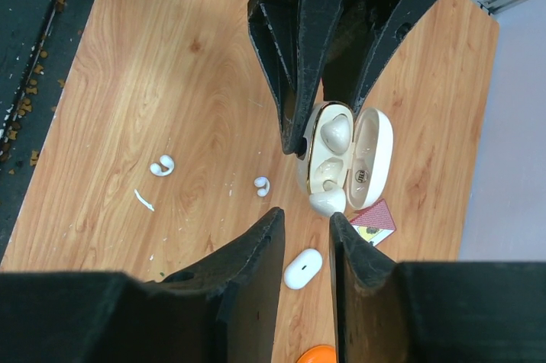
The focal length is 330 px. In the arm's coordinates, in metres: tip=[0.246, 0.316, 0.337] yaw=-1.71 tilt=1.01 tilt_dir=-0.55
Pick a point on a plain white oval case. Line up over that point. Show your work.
Plain white oval case: pixel (302, 269)
Where the gripper would land: (184, 195)
Error right in the picture: about 0.158 m
Error up in the picture: about -0.112 m
Picture right, in the arm's axes = (cos(yaw), sin(yaw)) = (cos(-1.71), sin(-1.71)) = (-0.139, -0.990)
Picture up, in the arm's axes = (-sin(yaw), cos(yaw)) = (0.990, -0.139)
Move = error right * picture right + error up * picture up = 0.158 * (-0.139, -0.990) + (-0.112) * (0.990, -0.139) = (-0.133, -0.141) m
New position = tip + move = (0.246, 0.316) + (-0.133, -0.141) = (0.113, 0.175) m
Length of the move = sqrt((-0.133)^2 + (-0.141)^2) = 0.194 m
Already lined up (within 0.02 m)? 0.194 >= 0.02, so no
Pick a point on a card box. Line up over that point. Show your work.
Card box: pixel (373, 220)
Where the gripper would land: (184, 195)
Error right in the picture: about 0.290 m
Error up in the picture: about -0.048 m
Picture right, in the arm's axes = (cos(yaw), sin(yaw)) = (cos(-1.71), sin(-1.71)) = (-0.139, -0.990)
Picture up, in the arm's axes = (-sin(yaw), cos(yaw)) = (0.990, -0.139)
Move = error right * picture right + error up * picture up = 0.290 * (-0.139, -0.990) + (-0.048) * (0.990, -0.139) = (-0.088, -0.280) m
New position = tip + move = (0.246, 0.316) + (-0.088, -0.280) = (0.158, 0.036) m
Length of the move = sqrt((-0.088)^2 + (-0.280)^2) = 0.294 m
Already lined up (within 0.02 m)? 0.294 >= 0.02, so no
